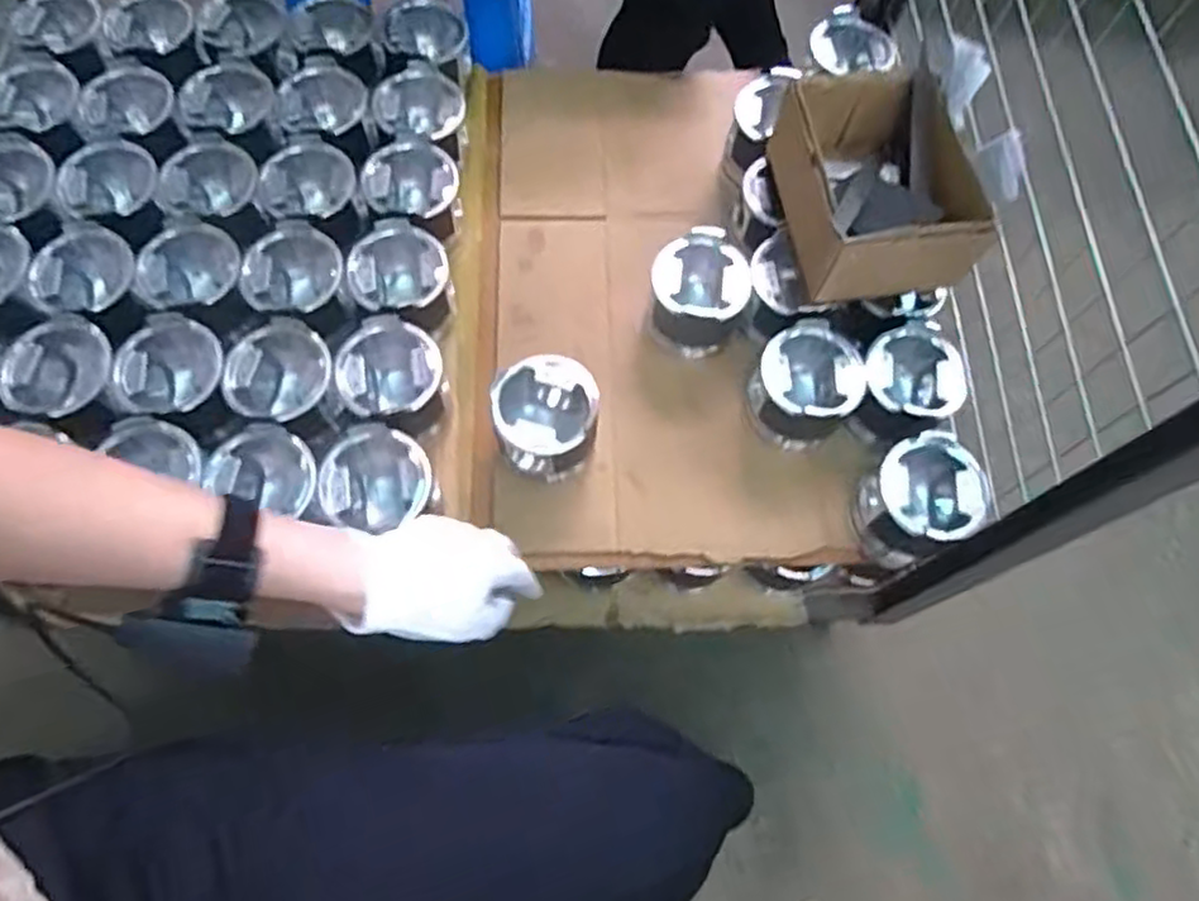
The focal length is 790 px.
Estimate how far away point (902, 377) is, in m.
0.75
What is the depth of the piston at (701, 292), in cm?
83.0
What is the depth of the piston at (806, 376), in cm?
79.5
